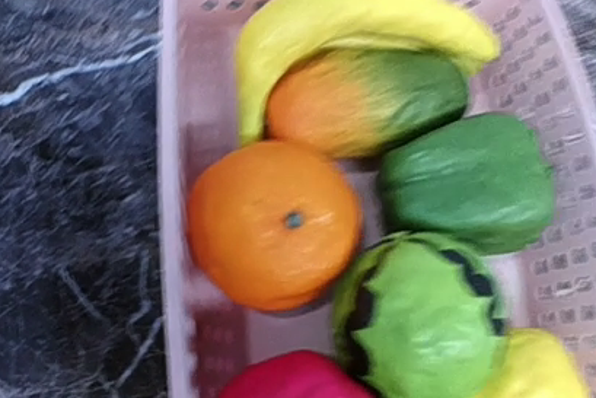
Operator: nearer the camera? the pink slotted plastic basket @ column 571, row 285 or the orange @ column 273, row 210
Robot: The orange.
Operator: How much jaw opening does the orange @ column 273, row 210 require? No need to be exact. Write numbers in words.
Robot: Seven centimetres.
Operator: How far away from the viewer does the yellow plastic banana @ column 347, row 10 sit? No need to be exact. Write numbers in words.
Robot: Twenty-three centimetres.
